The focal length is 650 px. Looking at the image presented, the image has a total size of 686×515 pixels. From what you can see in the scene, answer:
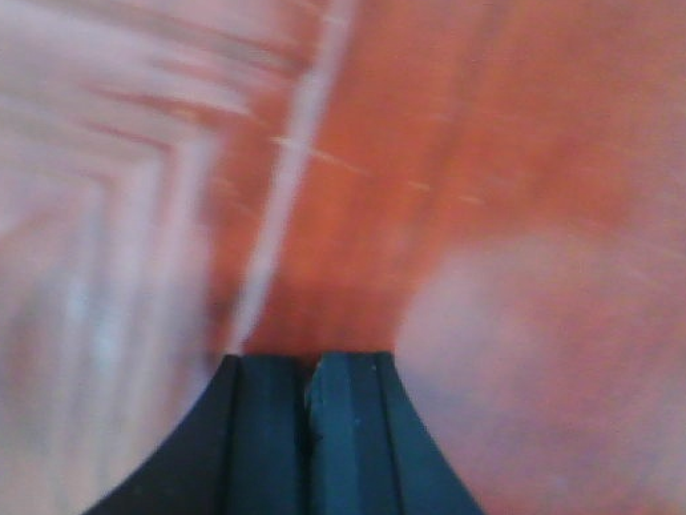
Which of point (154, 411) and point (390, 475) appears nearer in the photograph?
point (390, 475)

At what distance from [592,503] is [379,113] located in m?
0.09

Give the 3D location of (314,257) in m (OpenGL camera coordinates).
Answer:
(-0.005, 0.000, -0.114)

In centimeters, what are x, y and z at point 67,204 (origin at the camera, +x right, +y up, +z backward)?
(-4.8, 0.9, -11.2)

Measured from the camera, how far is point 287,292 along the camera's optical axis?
11.6cm

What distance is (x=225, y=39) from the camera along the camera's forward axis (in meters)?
0.10

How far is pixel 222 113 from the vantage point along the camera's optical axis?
0.347 ft

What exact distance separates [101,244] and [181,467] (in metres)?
0.05

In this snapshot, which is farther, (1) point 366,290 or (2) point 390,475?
(1) point 366,290

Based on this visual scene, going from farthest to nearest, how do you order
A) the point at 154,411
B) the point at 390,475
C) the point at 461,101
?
the point at 154,411 → the point at 461,101 → the point at 390,475

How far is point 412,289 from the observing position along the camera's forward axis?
11.8 cm

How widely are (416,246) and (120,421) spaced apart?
2.68 inches

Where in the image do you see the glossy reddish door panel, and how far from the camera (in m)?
(496, 143), 0.108 m

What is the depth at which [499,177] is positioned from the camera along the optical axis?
11.0 centimetres

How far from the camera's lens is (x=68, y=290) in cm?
11.7

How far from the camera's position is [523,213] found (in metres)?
0.11

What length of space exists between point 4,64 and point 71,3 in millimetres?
16

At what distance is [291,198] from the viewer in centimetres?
10.9
